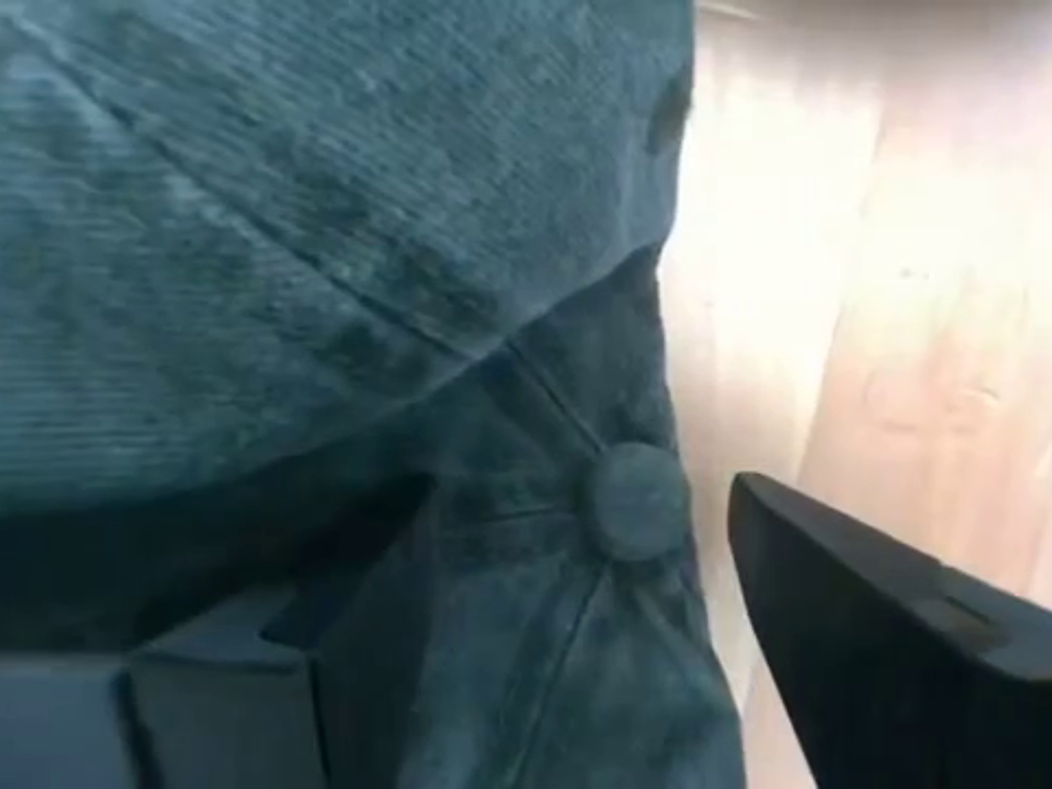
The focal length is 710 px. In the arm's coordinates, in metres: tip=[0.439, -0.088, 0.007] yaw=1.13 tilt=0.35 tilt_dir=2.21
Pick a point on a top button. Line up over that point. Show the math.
Top button: pixel (641, 494)
Spot straight below the gripper: (574, 512)
Gap right in the image ≈ 0.010 m
Gap up in the image ≈ 0.002 m
Image right, in the arm's axes = (cos(yaw), sin(yaw)) = (cos(1.13), sin(1.13)) = (0.427, 0.904)
Image up, in the arm's axes = (-sin(yaw), cos(yaw)) = (-0.904, 0.427)
Move = gap right × image right + gap up × image up = 0.010 × (0.427, 0.904) + 0.002 × (-0.904, 0.427) = (0.002, 0.010) m
New position = tip + move = (0.439, -0.088) + (0.002, 0.010) = (0.441, -0.078) m
Length of the move = √(0.002² + 0.010²) = 0.010 m
Lined up to begin with (within 0.02 m)? 0.010 < 0.02, so yes
